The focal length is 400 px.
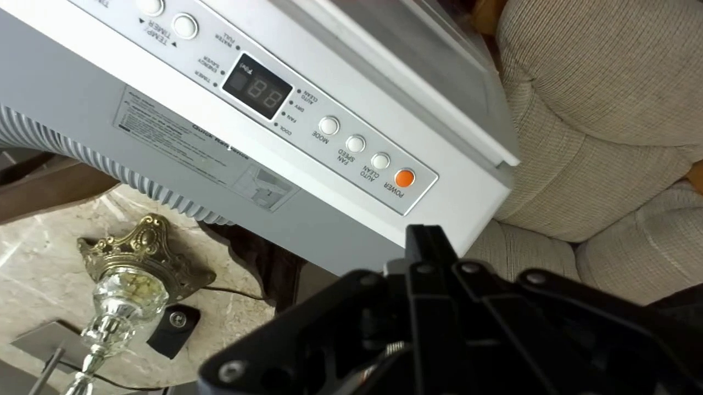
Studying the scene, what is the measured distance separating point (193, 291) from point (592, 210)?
2.712ft

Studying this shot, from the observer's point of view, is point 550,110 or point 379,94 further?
point 550,110

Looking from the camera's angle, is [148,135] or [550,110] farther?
[550,110]

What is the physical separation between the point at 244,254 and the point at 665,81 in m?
0.79

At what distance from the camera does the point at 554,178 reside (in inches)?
31.20

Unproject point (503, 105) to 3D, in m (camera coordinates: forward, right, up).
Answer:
(0.394, 0.146, 0.093)

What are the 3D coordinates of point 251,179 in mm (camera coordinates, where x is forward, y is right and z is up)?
(367, -93, 19)

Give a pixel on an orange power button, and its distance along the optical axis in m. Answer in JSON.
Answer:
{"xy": [405, 178], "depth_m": 0.339}

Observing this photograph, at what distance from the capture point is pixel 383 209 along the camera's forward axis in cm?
35.1

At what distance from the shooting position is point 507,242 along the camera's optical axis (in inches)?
34.30

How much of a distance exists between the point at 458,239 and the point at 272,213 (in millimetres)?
182

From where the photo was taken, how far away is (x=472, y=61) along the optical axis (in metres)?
0.41

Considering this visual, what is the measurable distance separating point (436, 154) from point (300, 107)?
0.12 m

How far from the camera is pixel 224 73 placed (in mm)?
282

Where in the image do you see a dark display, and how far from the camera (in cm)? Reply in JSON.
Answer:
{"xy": [256, 85], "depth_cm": 28.9}

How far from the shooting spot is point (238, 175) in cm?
36.6

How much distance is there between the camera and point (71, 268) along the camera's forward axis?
30.53 inches

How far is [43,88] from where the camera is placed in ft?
1.02

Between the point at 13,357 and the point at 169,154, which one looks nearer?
the point at 169,154
